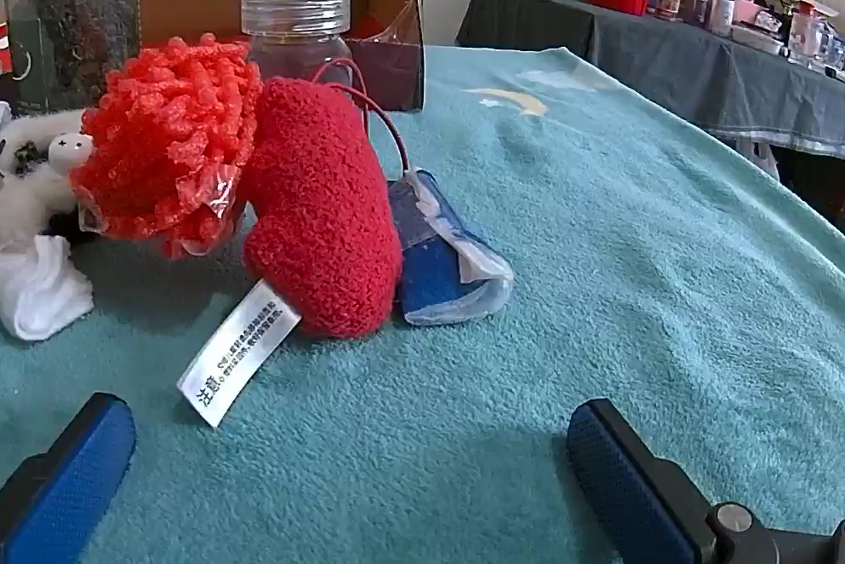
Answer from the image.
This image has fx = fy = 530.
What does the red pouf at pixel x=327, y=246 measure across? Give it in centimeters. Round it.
Something like 4 cm.

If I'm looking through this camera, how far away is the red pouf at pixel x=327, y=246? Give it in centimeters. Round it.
Depth: 12 cm.

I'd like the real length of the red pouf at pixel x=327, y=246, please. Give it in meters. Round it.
Probably 0.07 m.

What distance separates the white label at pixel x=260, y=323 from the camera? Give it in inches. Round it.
About 5 in.

